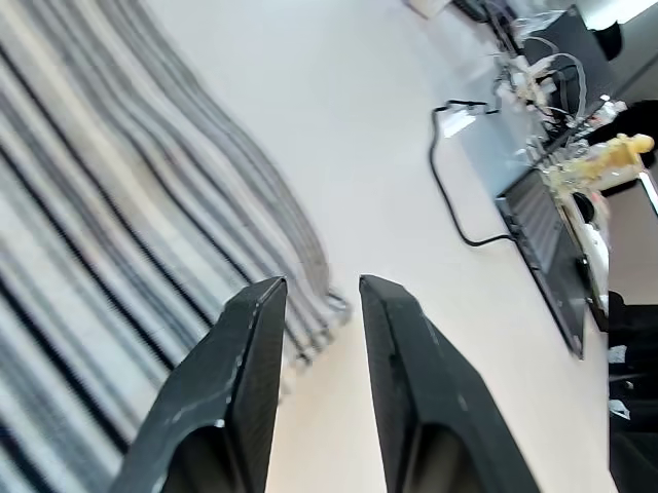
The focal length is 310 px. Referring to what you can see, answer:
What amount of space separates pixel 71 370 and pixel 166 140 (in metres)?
0.10

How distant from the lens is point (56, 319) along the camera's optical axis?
0.307ft

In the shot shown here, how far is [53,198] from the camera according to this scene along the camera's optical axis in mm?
103

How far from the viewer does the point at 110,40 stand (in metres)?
0.13

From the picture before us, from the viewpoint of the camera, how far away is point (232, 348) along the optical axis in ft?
0.21

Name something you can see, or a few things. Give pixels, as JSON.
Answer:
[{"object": "black cable", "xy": [448, 202]}]

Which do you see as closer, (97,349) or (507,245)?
(97,349)

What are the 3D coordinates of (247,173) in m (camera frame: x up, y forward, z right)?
(0.045, 0.153, -0.039)

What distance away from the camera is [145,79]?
0.14 m

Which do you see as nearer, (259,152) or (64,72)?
(64,72)

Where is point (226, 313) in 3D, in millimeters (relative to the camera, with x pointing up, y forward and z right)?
(-11, 73, -24)

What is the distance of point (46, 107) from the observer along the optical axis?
0.11 meters

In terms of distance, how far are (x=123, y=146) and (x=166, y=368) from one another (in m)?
0.09

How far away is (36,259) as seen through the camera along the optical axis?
3.75 inches

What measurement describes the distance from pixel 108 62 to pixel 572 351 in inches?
21.31

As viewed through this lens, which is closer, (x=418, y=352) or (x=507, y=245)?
(x=418, y=352)

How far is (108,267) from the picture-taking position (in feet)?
0.35

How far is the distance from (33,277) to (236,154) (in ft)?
0.31
